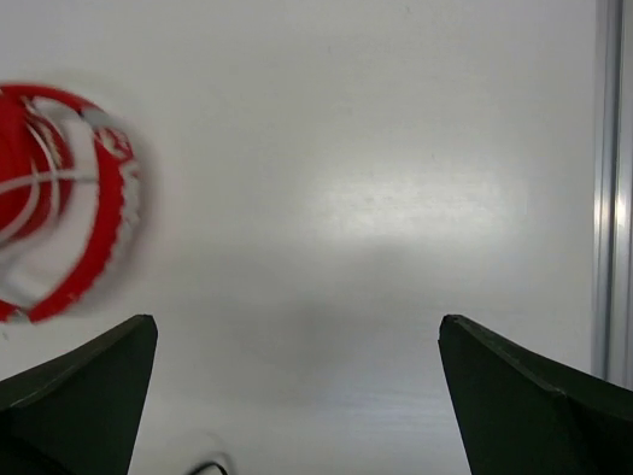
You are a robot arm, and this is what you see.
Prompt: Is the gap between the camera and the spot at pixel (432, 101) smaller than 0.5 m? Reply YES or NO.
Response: YES.

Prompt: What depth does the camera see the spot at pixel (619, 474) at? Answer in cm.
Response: Roughly 6.6 cm.

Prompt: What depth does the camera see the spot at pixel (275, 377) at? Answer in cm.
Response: 32.3 cm from the camera.

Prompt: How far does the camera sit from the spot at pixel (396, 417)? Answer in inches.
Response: I'd say 12.3 in.

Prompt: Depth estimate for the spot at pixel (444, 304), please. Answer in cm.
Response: It's about 30.8 cm away.

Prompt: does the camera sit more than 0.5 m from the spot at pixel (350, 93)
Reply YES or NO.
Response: NO.

